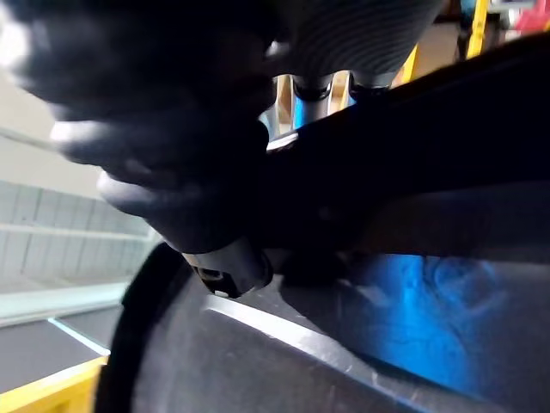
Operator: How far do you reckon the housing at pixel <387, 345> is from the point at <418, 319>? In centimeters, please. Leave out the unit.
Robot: 1.3
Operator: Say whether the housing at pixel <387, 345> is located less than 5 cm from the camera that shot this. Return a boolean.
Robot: false
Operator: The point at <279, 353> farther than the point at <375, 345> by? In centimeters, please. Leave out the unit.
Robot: 2.0
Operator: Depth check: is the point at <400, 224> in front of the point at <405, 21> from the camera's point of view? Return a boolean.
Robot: false
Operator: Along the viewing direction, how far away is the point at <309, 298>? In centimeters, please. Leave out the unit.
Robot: 10.7
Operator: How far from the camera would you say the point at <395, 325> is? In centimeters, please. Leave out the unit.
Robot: 8.5
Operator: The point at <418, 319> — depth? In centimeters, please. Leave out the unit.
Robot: 8.4
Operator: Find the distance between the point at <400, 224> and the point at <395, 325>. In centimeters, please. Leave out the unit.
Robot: 3.9
